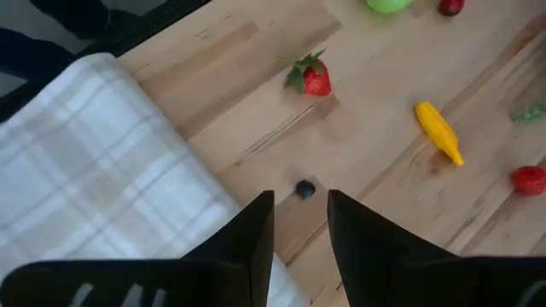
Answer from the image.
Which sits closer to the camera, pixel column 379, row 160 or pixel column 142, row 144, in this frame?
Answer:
pixel column 142, row 144
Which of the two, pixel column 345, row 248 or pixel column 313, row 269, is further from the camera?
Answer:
pixel column 313, row 269
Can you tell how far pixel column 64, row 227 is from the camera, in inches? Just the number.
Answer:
7.1
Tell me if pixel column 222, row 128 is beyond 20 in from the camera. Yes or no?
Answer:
no
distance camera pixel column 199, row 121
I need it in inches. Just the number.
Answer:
9.1
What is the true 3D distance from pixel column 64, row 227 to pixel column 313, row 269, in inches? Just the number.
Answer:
7.0
